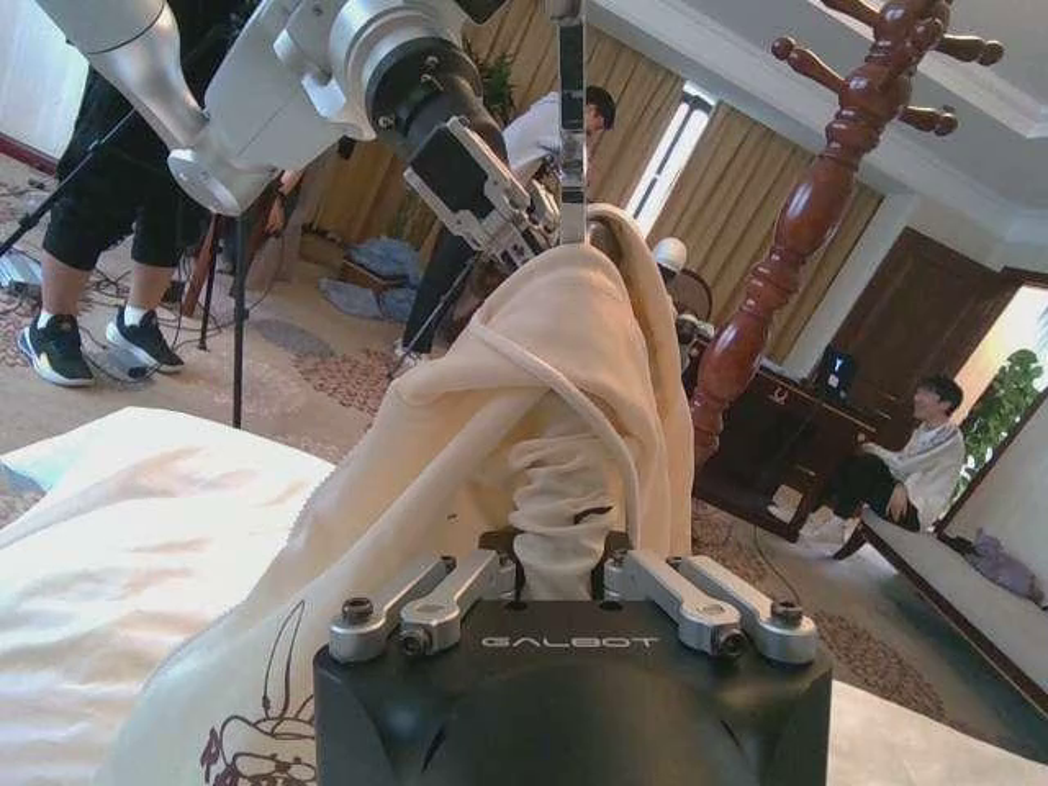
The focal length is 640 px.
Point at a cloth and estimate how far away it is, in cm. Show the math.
Pixel: (929, 465)
Opposite edges: (903, 481), (961, 436)
Size in pixels = sqrt((961 - 903)**2 + (481 - 436)**2) = 73 px
Actual size ~ 40.5 cm
Distance from the camera = focal length * actual size / size in pixels = 640 * 40.5 / 73 = 355.1 cm
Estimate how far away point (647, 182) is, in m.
4.84
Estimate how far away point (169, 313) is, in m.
2.52
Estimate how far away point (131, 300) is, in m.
2.09
